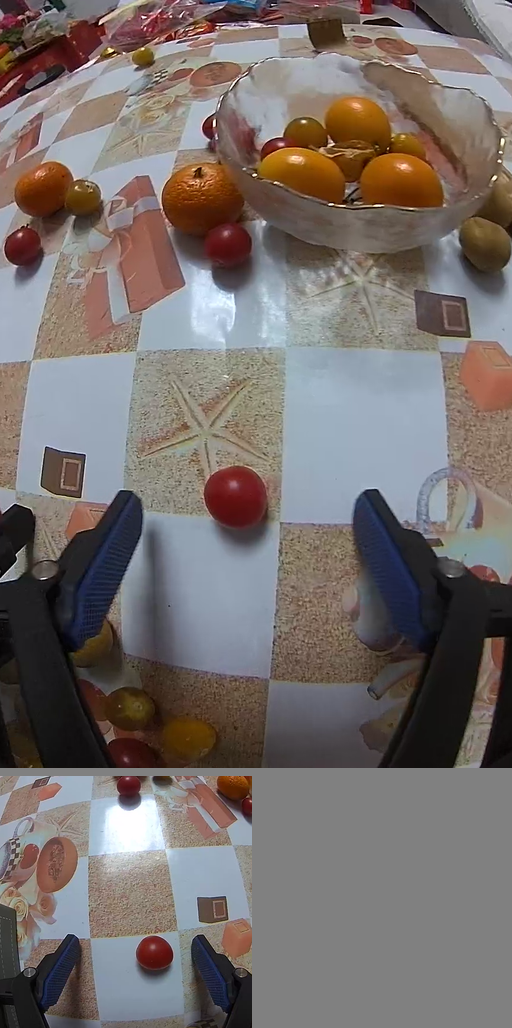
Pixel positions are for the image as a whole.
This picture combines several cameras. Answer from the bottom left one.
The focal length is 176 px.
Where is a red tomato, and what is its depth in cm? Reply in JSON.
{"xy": [154, 952], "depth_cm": 10.2}
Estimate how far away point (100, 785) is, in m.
0.165
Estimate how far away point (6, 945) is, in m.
0.106
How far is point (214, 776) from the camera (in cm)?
16.6
